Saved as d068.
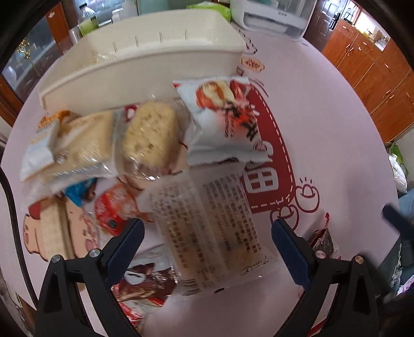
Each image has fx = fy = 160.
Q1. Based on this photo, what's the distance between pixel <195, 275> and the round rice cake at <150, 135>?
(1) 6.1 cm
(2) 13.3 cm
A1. 2

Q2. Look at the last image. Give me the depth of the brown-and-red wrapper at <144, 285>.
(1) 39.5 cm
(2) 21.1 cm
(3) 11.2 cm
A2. 3

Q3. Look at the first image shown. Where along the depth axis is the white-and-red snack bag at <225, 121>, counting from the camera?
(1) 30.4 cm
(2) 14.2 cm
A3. 2

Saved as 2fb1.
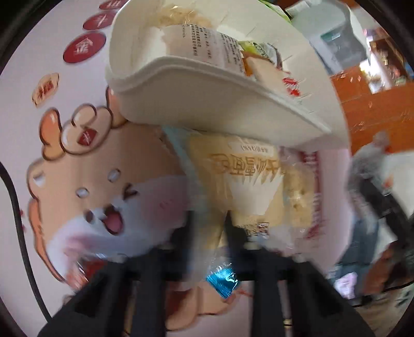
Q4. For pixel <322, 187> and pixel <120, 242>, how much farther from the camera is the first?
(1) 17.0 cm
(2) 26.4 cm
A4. 1

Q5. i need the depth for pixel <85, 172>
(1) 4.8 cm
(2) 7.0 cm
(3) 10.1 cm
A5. 3

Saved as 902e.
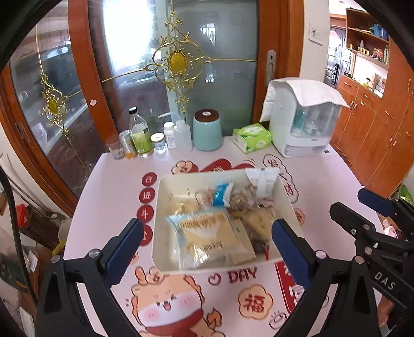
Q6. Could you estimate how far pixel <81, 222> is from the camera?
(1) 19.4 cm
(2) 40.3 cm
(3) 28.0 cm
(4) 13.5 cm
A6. 2

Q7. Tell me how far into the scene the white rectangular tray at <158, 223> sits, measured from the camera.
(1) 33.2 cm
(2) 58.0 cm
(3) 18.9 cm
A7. 1

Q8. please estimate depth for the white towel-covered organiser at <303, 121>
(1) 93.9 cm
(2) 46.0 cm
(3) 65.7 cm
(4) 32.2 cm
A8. 2

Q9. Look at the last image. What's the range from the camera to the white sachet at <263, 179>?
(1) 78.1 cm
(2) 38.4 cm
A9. 2

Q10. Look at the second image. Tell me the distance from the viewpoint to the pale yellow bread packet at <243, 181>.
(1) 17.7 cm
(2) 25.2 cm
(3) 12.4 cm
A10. 3

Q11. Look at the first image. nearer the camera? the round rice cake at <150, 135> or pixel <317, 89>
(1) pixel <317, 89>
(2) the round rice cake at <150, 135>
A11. 2

